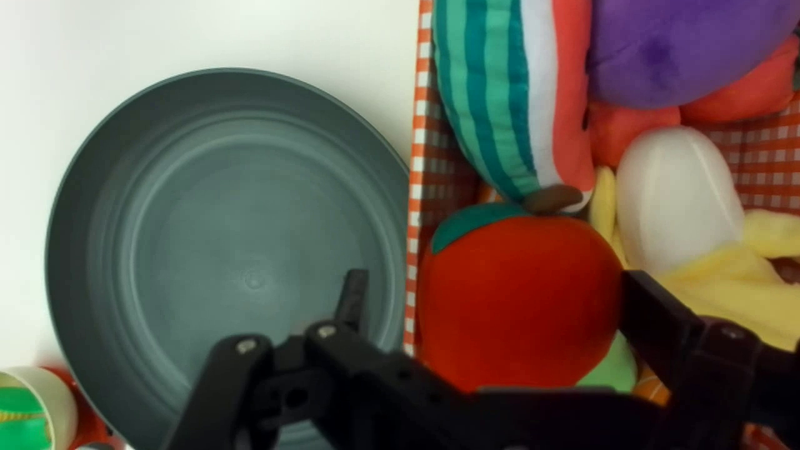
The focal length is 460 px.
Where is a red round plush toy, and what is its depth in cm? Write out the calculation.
Location: (520, 270)
Edge pixels: (417, 297), (620, 297)
Span in pixels = 620 - 417 = 203 px
Physical span ≈ 7.0 cm
Depth = focal length × physical span / span in pixels = 460 × 7.0 / 203 = 15.9 cm
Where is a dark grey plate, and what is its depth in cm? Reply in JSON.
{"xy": [232, 199], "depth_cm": 29.2}
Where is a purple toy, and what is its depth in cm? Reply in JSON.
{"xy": [676, 47], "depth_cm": 14.3}
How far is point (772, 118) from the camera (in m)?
0.22
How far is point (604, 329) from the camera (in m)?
0.15
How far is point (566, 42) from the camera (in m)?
0.14
